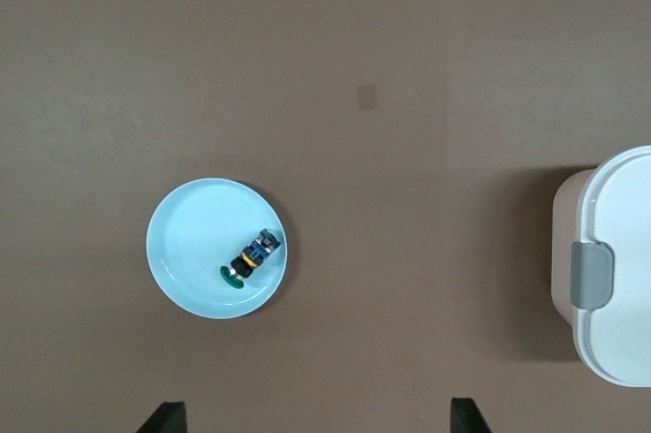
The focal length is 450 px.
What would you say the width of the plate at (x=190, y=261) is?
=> 0.183m
